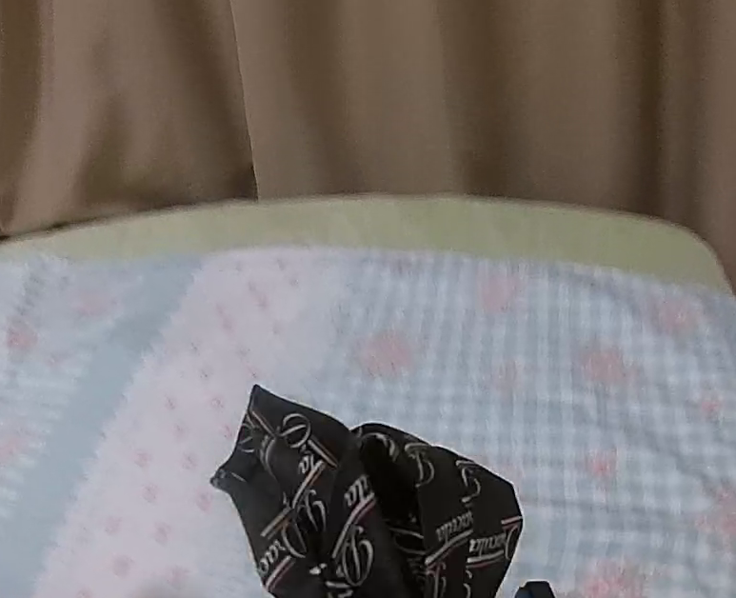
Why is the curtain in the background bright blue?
It isn't blue; it's brown.
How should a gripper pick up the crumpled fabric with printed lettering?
Pinch a raised fold and lift gently.
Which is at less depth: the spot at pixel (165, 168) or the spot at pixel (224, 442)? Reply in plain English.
Going with the spot at pixel (224, 442).
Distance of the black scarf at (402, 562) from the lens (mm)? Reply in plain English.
Close to 98 mm.
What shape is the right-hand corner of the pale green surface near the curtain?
Rounded
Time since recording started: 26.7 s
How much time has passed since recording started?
26.7 s have passed since recording started.
